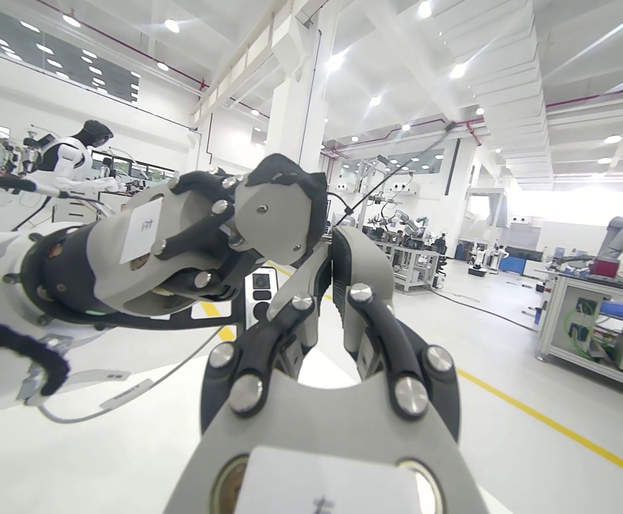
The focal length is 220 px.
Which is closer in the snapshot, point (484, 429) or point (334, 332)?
point (484, 429)

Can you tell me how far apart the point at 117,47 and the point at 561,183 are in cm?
1183.5

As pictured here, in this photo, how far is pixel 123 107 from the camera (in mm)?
5552

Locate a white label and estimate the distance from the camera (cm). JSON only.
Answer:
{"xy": [141, 225], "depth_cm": 12.2}

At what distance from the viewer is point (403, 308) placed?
303.5 cm

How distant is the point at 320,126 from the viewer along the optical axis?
16.794 feet

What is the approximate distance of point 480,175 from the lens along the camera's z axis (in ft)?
22.012

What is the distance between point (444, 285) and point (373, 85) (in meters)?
5.168

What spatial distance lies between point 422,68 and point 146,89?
7044mm

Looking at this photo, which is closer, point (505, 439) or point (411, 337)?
point (411, 337)

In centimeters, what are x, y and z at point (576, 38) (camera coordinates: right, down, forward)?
(437.8, -360.3, 379.4)

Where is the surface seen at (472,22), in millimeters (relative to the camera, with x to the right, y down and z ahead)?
(2563, -3923, 3888)

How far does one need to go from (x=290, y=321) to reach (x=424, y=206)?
7.264m

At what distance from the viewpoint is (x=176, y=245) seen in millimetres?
102

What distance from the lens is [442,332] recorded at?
8.242 feet

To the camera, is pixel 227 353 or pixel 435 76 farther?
pixel 435 76

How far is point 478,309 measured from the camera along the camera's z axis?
3614 millimetres

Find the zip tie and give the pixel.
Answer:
(370, 192)

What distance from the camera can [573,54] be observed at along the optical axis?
402.1cm
